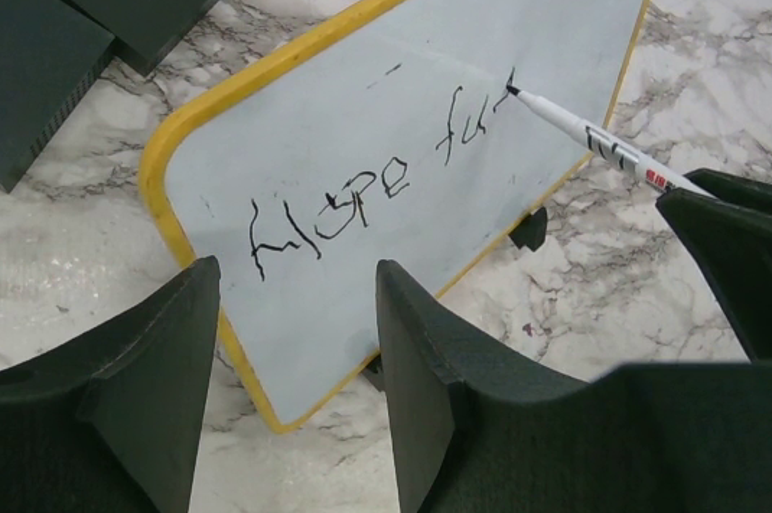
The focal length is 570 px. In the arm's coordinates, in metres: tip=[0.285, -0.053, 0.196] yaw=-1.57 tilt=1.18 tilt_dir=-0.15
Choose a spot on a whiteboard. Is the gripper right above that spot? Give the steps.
Whiteboard: at (367, 144)
Going straight down, the gripper lands at: (245, 297)
Offset right in the image ≈ 0.036 m
Offset up in the image ≈ 0.055 m
Image right, in the arm's axes = (cos(yaw), sin(yaw)) = (cos(-1.57), sin(-1.57)) = (0.001, -1.000)
Image up, in the arm's axes = (-sin(yaw), cos(yaw)) = (1.000, 0.001)
Move = offset right * image right + offset up * image up = 0.036 * (0.001, -1.000) + 0.055 * (1.000, 0.001) = (0.055, -0.036) m
Goal = tip + move = (0.285, -0.053) + (0.055, -0.036) = (0.340, -0.089) m
Distance to move = sqrt(0.055^2 + (-0.036)^2) = 0.066 m
Lined up (within 0.02 m)? 0.066 >= 0.02, so no
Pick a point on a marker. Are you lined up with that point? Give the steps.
Marker: at (585, 133)
Going straight down, the gripper lands at: (245, 297)
Offset right in the image ≈ 0.135 m
Offset up in the image ≈ 0.072 m
Image right, in the arm's axes = (cos(yaw), sin(yaw)) = (cos(-1.57), sin(-1.57)) = (0.001, -1.000)
Image up, in the arm's axes = (-sin(yaw), cos(yaw)) = (1.000, 0.001)
Move = offset right * image right + offset up * image up = 0.135 * (0.001, -1.000) + 0.072 * (1.000, 0.001) = (0.072, -0.135) m
Goal = tip + move = (0.285, -0.053) + (0.072, -0.135) = (0.357, -0.188) m
Distance to move = sqrt(0.072^2 + (-0.135)^2) = 0.153 m
Lined up (within 0.02 m)? 0.153 >= 0.02, so no
